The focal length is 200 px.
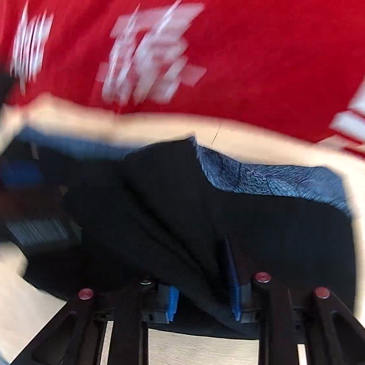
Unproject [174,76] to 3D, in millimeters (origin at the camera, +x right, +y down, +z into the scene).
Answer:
(-13, -136, 233)

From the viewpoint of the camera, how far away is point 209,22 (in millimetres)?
170

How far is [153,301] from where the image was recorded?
74 mm

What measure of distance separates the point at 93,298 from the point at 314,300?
3.41 inches

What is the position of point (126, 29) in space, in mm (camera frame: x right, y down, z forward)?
(-86, -220, 220)

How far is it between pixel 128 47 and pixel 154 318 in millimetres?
302

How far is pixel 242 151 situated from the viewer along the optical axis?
0.247 metres

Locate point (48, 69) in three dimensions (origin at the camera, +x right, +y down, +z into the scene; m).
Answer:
(-0.277, -0.227, 0.290)

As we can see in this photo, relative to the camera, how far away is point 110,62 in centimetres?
25.8

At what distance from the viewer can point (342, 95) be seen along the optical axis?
0.161 metres

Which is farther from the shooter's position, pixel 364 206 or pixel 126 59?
pixel 126 59

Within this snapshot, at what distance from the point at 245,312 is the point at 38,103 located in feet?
1.760

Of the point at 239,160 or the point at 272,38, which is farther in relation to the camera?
the point at 239,160

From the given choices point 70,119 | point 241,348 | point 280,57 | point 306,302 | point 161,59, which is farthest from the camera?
point 70,119

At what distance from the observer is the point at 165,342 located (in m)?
0.134

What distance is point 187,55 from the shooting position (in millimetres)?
207

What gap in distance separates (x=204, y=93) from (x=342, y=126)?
0.186 meters

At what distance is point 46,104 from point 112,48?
23.7 centimetres

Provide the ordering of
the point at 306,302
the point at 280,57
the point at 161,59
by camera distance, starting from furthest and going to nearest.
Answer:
1. the point at 161,59
2. the point at 280,57
3. the point at 306,302

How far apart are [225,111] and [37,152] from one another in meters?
0.317

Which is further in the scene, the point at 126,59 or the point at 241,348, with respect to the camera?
the point at 126,59

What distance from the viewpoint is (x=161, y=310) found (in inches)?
2.73

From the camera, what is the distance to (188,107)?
26.3cm
